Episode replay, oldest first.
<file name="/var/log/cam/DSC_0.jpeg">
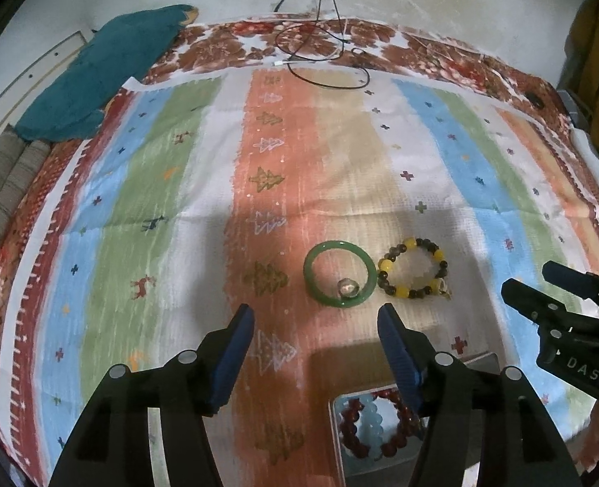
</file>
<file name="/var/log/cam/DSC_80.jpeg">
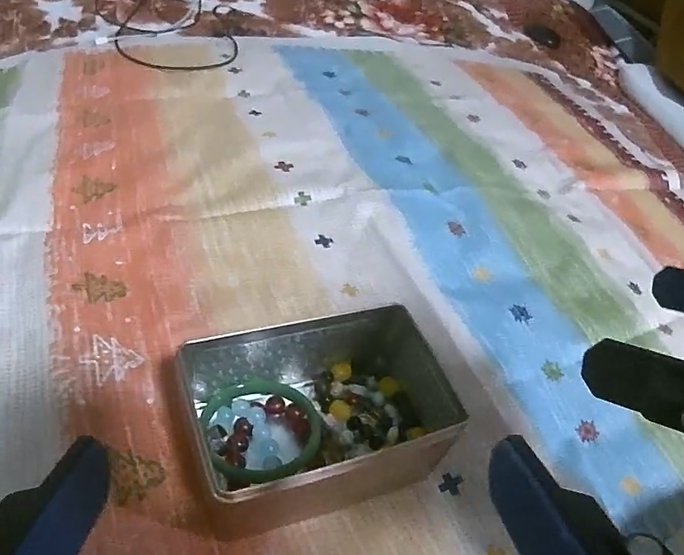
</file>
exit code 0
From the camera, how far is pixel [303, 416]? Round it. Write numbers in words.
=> twelve inches
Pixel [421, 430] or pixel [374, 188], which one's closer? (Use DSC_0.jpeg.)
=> pixel [421, 430]
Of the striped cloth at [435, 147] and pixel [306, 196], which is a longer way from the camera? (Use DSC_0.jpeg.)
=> the striped cloth at [435, 147]
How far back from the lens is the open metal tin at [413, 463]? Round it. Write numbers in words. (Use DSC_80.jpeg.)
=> ten inches
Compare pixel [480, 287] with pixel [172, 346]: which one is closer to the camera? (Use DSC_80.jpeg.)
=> pixel [172, 346]
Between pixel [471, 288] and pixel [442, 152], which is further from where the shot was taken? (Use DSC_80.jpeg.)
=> pixel [442, 152]
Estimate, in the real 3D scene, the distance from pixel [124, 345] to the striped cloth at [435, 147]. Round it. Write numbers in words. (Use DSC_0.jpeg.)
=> twenty inches
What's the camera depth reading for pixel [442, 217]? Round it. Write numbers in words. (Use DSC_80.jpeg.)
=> twenty inches
